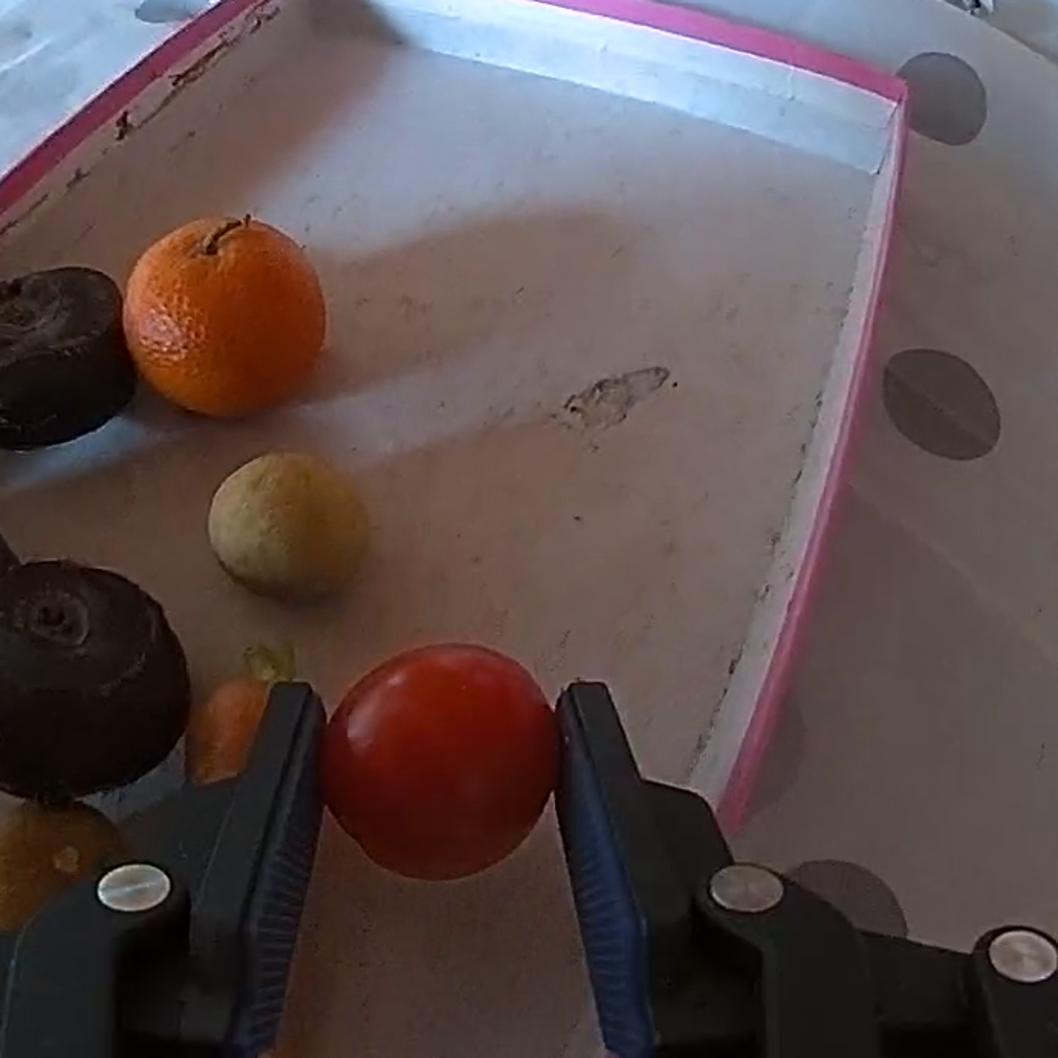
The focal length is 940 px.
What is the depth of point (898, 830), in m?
0.14
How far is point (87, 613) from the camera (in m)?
0.14
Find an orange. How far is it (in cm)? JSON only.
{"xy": [223, 298], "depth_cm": 16.4}
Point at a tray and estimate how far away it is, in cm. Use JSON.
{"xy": [597, 230], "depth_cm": 21.7}
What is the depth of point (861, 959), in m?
0.06
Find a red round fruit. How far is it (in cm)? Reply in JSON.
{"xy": [444, 746], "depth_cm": 10.5}
